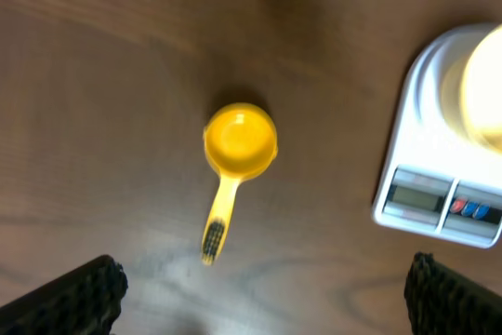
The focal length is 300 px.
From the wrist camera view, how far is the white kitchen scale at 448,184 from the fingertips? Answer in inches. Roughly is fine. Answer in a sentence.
From the end effector fingertips to the white kitchen scale at 448,184 it is 12 inches.
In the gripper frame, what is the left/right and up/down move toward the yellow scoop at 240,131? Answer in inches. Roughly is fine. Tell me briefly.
You'd move 1 inch to the left and 1 inch down.
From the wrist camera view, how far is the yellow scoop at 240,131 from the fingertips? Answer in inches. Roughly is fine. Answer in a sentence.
From the end effector fingertips to the yellow scoop at 240,131 it is 8 inches.
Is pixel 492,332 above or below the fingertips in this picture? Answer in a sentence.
In the picture, pixel 492,332 is below the fingertips.
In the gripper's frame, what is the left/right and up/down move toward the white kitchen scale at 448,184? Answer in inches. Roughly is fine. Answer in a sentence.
It's 8 inches to the right and 3 inches down in the gripper's frame.
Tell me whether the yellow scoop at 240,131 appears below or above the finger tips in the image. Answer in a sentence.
In the image, the yellow scoop at 240,131 is above the finger tips.
